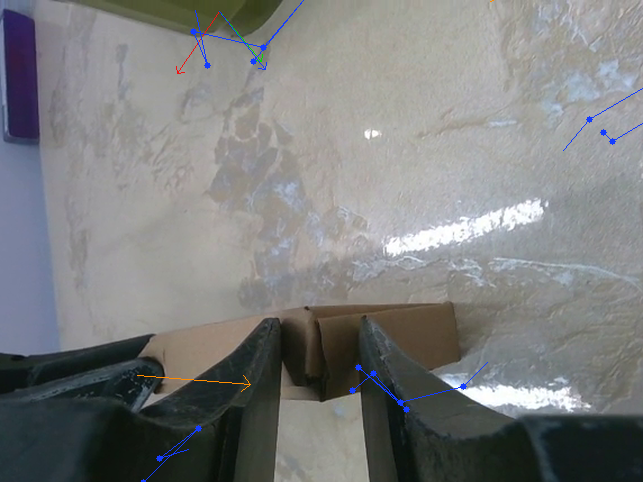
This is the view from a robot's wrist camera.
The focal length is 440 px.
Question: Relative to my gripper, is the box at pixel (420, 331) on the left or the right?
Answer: right

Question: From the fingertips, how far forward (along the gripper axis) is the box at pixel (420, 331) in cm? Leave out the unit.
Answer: 1.3

